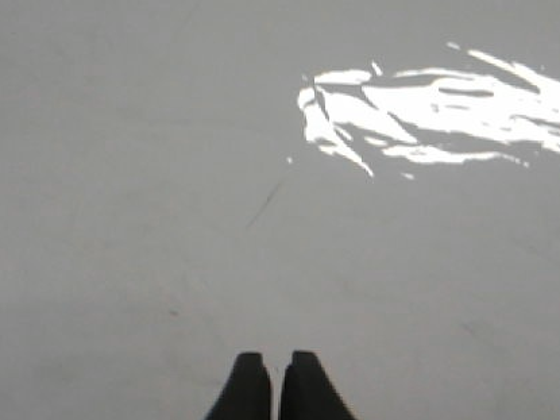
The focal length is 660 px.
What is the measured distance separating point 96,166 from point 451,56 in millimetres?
110

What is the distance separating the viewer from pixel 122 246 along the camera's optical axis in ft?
0.591

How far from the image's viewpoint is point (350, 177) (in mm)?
188

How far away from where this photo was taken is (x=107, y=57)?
195 millimetres

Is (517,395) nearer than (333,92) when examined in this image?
Yes

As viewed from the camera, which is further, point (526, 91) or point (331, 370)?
point (526, 91)

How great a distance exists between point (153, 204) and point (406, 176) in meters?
0.072

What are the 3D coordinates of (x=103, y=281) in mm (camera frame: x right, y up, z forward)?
(-47, -19, 177)

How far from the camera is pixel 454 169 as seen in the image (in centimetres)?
19.0

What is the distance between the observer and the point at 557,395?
172mm

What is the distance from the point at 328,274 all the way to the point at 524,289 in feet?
0.173

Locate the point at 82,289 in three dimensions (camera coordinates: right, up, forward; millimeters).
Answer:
(-52, -21, 177)

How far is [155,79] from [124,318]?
69mm

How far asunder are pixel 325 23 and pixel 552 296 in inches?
4.00

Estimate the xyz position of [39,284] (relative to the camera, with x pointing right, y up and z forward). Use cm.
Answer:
(-6.3, -2.0, 17.6)

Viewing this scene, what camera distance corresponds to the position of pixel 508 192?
189 millimetres

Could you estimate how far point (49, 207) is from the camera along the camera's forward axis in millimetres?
181

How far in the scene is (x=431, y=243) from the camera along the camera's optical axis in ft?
0.602

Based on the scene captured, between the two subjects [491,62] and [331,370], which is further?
[491,62]

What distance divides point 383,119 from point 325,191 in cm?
2.8

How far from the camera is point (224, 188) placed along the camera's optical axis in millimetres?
185
